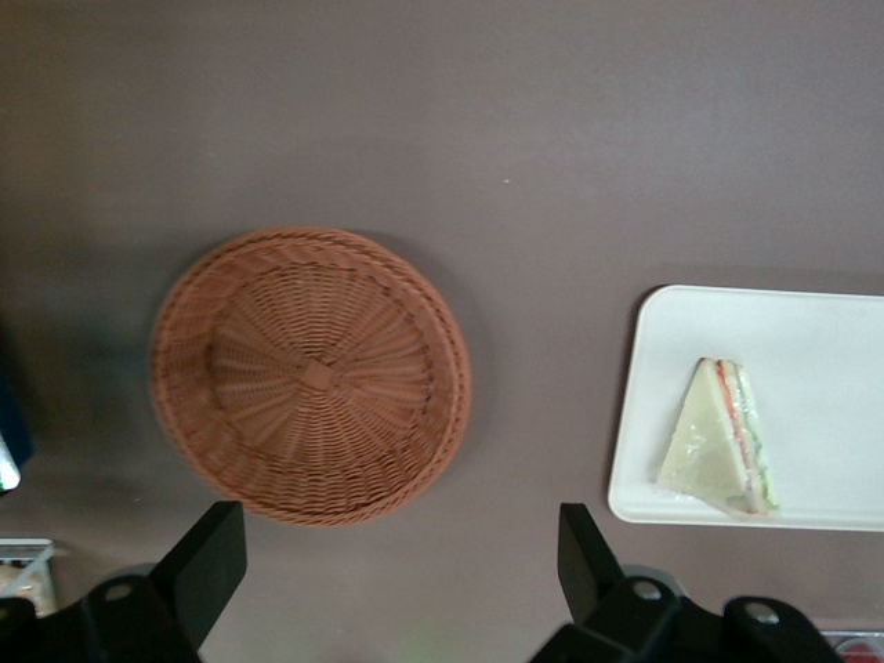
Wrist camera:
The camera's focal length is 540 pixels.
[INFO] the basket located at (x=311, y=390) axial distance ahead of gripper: 36.0 cm
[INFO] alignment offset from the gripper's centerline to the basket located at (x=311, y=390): 11.8 cm to the left / 5.9 cm down
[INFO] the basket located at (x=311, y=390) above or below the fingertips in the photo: above
